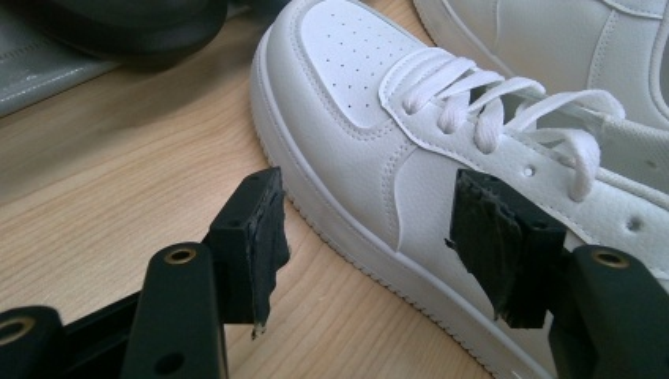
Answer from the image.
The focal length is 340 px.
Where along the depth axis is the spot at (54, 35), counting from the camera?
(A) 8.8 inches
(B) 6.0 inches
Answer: B
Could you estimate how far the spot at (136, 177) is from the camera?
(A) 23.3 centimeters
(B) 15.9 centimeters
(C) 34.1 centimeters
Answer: B
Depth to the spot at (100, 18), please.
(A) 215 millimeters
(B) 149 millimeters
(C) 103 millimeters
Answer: B
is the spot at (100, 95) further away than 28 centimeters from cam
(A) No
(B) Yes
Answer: A
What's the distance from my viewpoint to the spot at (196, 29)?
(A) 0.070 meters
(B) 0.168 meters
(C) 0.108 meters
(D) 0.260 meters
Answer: B
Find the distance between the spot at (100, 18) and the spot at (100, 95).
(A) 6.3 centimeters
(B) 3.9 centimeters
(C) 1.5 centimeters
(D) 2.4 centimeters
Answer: B
